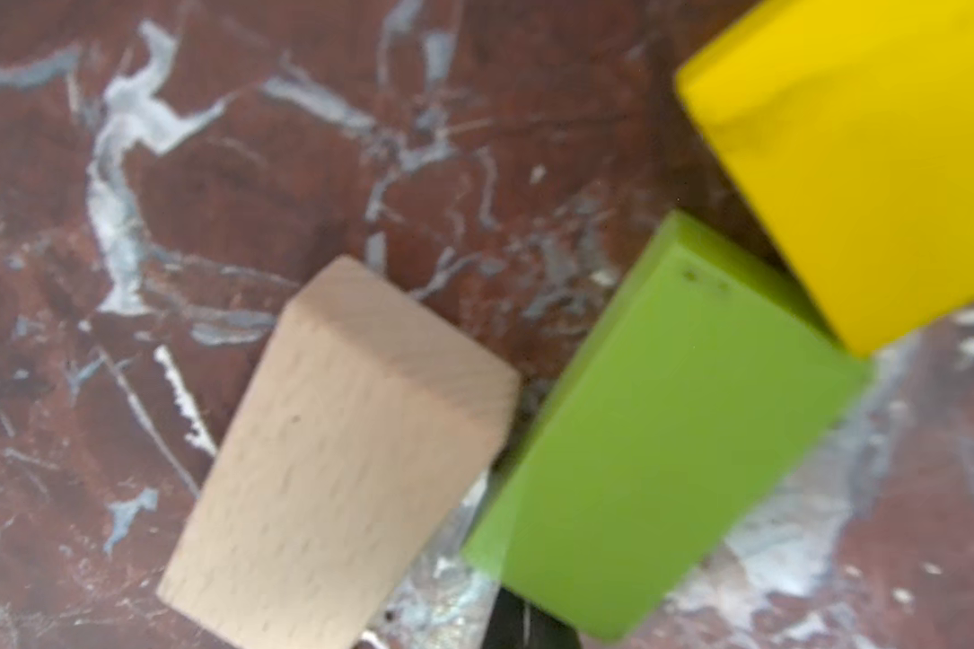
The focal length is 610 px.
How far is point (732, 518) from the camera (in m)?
0.069
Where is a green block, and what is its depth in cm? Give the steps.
Location: (709, 381)
Edges: (563, 377), (754, 503)
Size in pixels = √((754 − 563)² + (503 − 377)²) = 229 px
True size ≈ 2.5 cm
Depth = focal length × true size / size in pixels = 610 × 2.5 / 229 = 6.7 cm
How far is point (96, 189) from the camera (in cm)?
8.5
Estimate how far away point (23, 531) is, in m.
0.117
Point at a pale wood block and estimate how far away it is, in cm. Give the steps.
Location: (368, 426)
Edges: (235, 414), (425, 543)
Size in pixels = √((425 − 235)² + (543 − 414)²) = 230 px
True size ≈ 2.8 cm
Depth = focal length × true size / size in pixels = 610 × 2.8 / 230 = 7.4 cm
